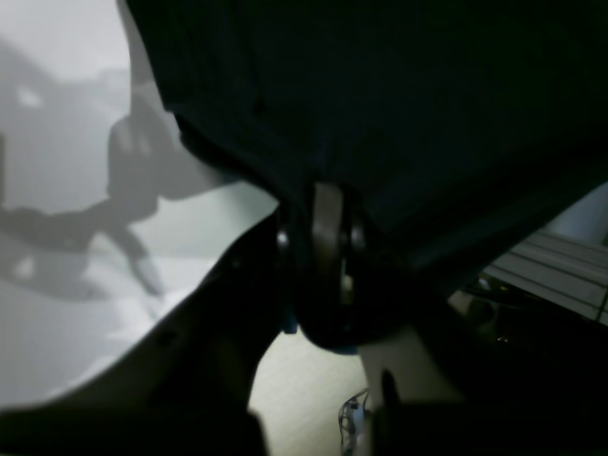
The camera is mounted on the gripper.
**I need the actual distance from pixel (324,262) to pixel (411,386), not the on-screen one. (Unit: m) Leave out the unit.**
0.041

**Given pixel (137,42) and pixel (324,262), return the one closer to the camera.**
pixel (324,262)

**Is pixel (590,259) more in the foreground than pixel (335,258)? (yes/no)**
no

